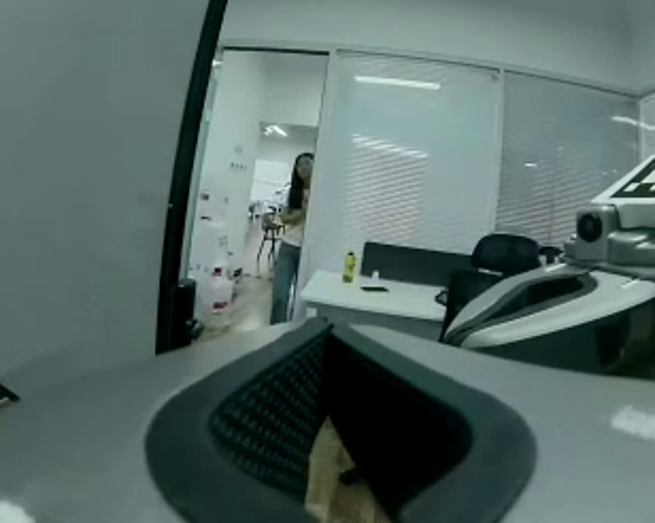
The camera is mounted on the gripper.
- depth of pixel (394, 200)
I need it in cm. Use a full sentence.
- The camera is separated from pixel (394, 200) by 215.3 centimetres.
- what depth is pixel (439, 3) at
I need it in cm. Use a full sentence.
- Pixel (439, 3) is at a depth of 182.3 centimetres.
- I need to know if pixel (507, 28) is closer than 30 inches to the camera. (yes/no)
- no
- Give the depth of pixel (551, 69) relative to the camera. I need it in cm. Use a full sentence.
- From the viewpoint of this photo, pixel (551, 69) is 182.4 centimetres away.
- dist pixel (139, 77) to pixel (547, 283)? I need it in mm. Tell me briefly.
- Straight-line distance, pixel (139, 77) to pixel (547, 283): 481 millimetres.
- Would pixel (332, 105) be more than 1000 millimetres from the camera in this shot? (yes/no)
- yes
